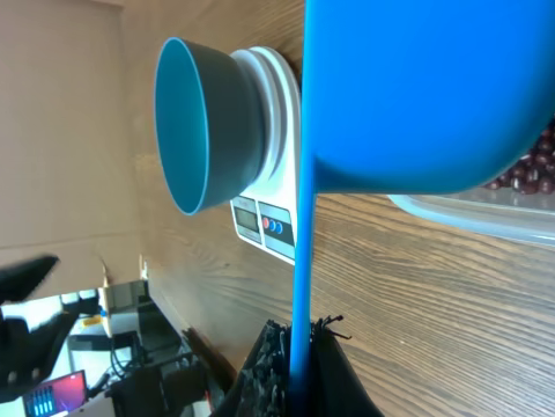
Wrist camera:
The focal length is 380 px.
the spot at (x=230, y=127) depth = 12.4 inches
which nearer the spot at (x=198, y=93) vs the spot at (x=415, y=176) = the spot at (x=415, y=176)
straight-line distance the spot at (x=198, y=93) to the spot at (x=49, y=323) = 10.7 inches
the spot at (x=49, y=323) depth from viewpoint = 13.5 inches
distance camera to the spot at (x=117, y=272) = 46.0 inches
the spot at (x=531, y=77) depth estimate = 2.7 inches
